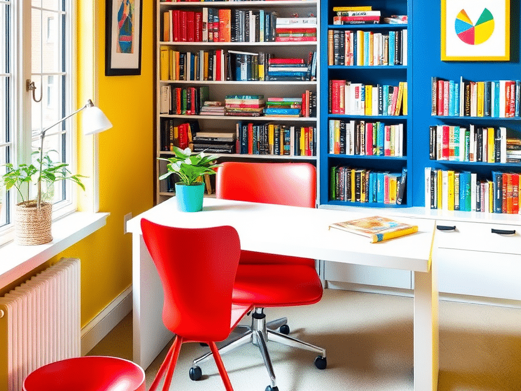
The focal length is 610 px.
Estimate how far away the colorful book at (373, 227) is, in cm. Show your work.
Edge pixels: (329, 227), (417, 230)
Physical size ≈ 38.5 cm
Apparent size = √((417 − 329)² + (230 − 227)²) = 88 px
Depth = focal length × physical size ÷ apparent size = 610 × 38.5 ÷ 88 = 266.9 cm
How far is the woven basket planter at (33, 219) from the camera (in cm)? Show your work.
Edge pixels: (33, 199), (33, 245)
Physical size ≈ 19.3 cm
Apparent size = 245 − 199 = 46 px
Depth = focal length × physical size ÷ apparent size = 610 × 19.3 ÷ 46 = 255.9 cm
